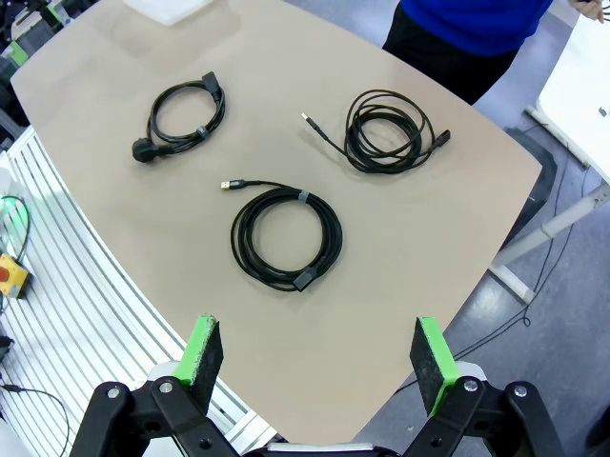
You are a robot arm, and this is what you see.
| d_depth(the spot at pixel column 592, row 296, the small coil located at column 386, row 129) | 0.72 m |
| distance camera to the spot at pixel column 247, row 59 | 0.59 m |
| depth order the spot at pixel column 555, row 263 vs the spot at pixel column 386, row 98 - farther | the spot at pixel column 555, row 263 |
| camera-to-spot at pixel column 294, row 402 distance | 0.41 m |
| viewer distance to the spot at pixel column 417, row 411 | 1.16 m |
